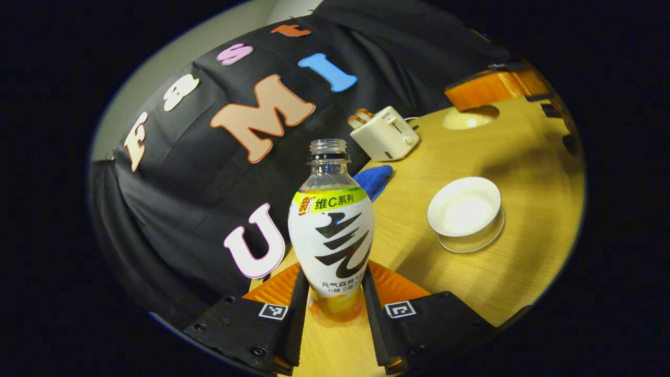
For this image, determine the depth of the blue cloth at x=374, y=180. Report lengths in mm. Use a full sentence. Answer: From the lens, the blue cloth at x=374, y=180 is about 417 mm away.
For this image, determine the depth of the toaster at x=385, y=133. Report lengths in mm. Use a full sentence. Answer: From the lens, the toaster at x=385, y=133 is about 435 mm away.
For this image, determine the depth of the bottle at x=331, y=235. Report lengths in mm. Use a full sentence. Answer: From the lens, the bottle at x=331, y=235 is about 88 mm away.
For this image, determine the depth of the spot at pixel x=274, y=270. Report lengths in mm. Use a full sentence. Answer: From the lens, the spot at pixel x=274, y=270 is about 511 mm away.
For this image, determine the depth of the spot at pixel x=317, y=191. Report lengths in mm. Use a full sentence. Answer: From the lens, the spot at pixel x=317, y=191 is about 95 mm away.
